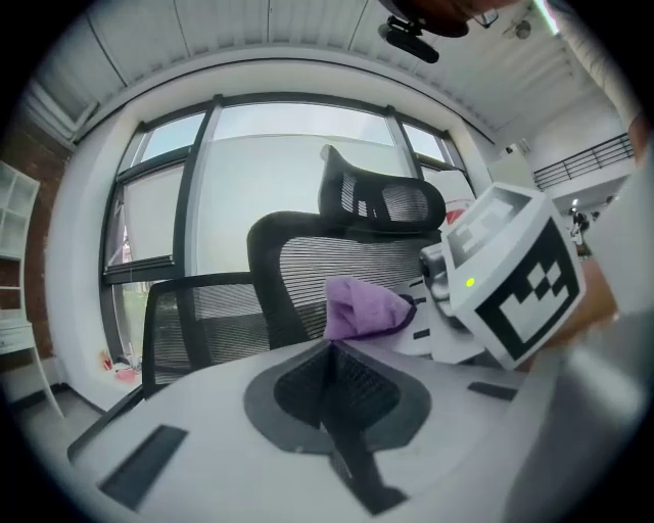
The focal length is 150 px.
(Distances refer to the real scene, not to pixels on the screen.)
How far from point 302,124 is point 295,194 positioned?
74.1 cm

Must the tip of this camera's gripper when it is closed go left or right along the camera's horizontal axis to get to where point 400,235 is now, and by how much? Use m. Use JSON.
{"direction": "right", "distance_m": 0.159}

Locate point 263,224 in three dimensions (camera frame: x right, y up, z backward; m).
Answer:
(-0.091, 0.053, -0.197)

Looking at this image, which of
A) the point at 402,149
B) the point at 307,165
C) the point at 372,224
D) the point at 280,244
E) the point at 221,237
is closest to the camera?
the point at 280,244

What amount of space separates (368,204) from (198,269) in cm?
101.7

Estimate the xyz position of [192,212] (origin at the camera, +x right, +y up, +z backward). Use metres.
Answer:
(-0.867, 0.317, -0.760)

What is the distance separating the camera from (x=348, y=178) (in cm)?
30.0

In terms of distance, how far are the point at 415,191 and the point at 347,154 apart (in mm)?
984

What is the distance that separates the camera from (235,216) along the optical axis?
0.86 m

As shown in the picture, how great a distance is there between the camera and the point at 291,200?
0.95 metres

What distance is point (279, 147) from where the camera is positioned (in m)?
0.96

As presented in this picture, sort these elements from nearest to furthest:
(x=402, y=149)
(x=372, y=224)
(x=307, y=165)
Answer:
(x=372, y=224)
(x=307, y=165)
(x=402, y=149)

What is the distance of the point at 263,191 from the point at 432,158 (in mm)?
1642

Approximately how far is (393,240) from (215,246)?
38.72 inches

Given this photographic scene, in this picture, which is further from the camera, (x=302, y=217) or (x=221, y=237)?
(x=221, y=237)

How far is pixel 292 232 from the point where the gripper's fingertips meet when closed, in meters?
0.16

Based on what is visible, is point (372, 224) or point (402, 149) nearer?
point (372, 224)

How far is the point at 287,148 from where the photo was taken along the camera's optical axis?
969mm

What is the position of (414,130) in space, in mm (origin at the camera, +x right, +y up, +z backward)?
(1020, 1602, -1369)

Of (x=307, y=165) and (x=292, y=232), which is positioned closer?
(x=292, y=232)

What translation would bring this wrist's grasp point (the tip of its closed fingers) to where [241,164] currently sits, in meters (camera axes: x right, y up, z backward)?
(-0.625, 0.743, -0.777)

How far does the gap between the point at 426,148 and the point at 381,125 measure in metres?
0.62

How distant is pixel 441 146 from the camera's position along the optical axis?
1464mm

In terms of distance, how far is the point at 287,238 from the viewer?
216 millimetres

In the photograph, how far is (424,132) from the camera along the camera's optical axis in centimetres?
141.6

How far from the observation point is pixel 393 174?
3.777 feet
